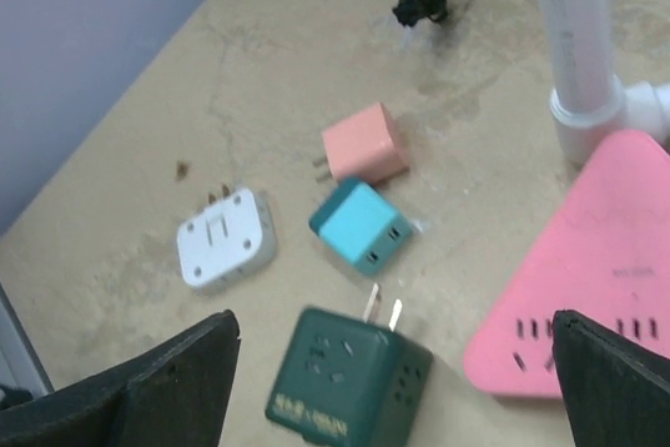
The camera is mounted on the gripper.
Input: Does nudging the white adapter near (227, 240) toward the left edge of the picture mean closing in on the teal adapter near (362, 227) sideways?
Output: No.
Input: If you flipped this picture across its vertical axis, on which side of the dark green cube socket near (356, 368) would the pink triangular socket near (638, 227) be: left or right?
Output: Left.
Input: Reading the picture upward from its lower edge, which comes last, the dark green cube socket near (356, 368) or the white adapter near (227, 240)?
Output: The white adapter.
Input: If the camera photo were rotated 360 degrees, which side of the teal adapter near (362, 227) would the white adapter near (227, 240) appear on: left or right?
Output: Left.
Input: Suppose someone nudged the pink triangular socket near (638, 227) closer to the gripper. In the camera's view, would it shift left or right?
Output: Left.
Input: To stretch a string straight from the camera to one object, which needs the longer string, the pink triangular socket near (638, 227) or the white adapter near (227, 240)?
Output: The white adapter.
